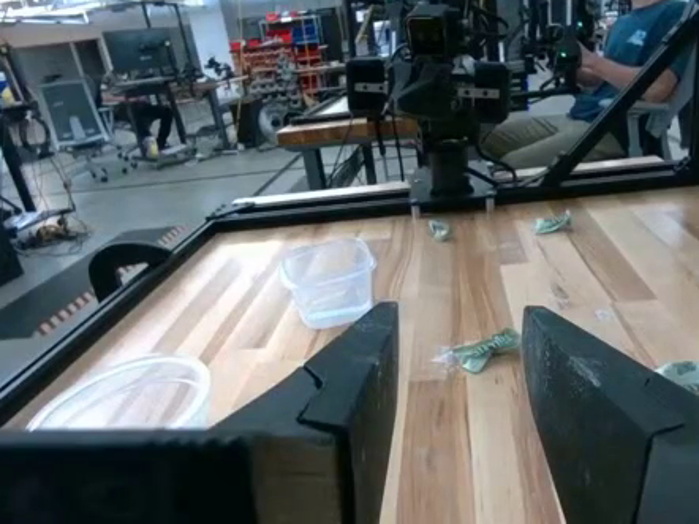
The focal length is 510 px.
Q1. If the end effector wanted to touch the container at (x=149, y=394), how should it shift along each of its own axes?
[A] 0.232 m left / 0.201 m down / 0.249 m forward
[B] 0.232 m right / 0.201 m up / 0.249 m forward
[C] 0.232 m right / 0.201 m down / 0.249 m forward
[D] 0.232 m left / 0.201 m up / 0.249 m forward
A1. [A]

